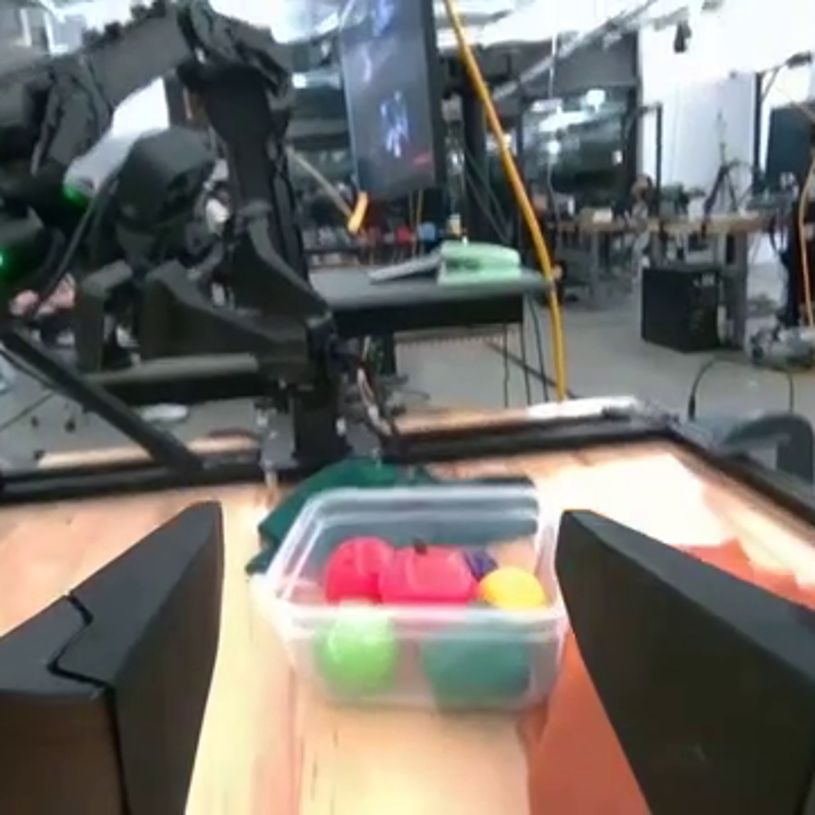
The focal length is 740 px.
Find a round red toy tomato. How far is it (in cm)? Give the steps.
Position in the image: (429, 578)
Opposite edges: (383, 573), (472, 573)
Size in the image = 472 - 383 = 89 px
Real size ≈ 5.1 cm
Distance from the camera = focal length × real size / size in the image = 740 × 5.1 / 89 = 42.4 cm
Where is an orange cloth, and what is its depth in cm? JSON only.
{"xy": [580, 777], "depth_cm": 29.8}
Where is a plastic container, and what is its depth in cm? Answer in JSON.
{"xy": [449, 657], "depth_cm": 37.5}
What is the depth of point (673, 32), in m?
4.753
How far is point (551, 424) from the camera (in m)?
0.818
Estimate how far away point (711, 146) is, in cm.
473.2
